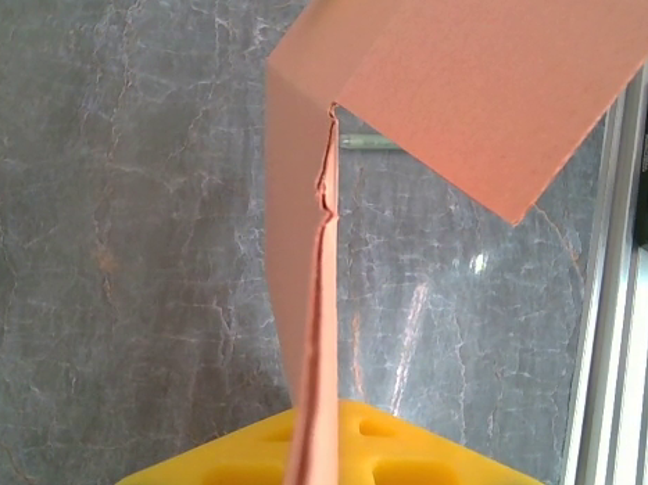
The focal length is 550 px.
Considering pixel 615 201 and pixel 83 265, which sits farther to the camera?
pixel 615 201

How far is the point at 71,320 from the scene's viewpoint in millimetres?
316

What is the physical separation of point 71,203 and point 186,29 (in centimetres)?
15.2

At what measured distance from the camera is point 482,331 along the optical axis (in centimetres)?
41.6

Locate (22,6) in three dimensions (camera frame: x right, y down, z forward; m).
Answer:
(-0.198, -0.156, 0.351)

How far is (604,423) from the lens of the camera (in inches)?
17.15

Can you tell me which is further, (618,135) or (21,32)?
(618,135)

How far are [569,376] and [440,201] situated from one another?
173mm

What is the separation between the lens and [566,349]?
0.440 metres

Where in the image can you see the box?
[479,47]

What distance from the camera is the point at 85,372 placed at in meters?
0.313

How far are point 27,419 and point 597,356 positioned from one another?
0.416m

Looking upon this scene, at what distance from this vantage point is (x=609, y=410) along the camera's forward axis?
17.36 inches

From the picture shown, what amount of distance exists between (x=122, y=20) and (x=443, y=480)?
1.275ft

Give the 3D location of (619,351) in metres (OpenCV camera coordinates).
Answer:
(0.248, 0.092, 0.460)

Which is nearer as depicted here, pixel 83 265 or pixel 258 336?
pixel 83 265

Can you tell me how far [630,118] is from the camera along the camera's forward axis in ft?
1.773

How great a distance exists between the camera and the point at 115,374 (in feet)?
1.045
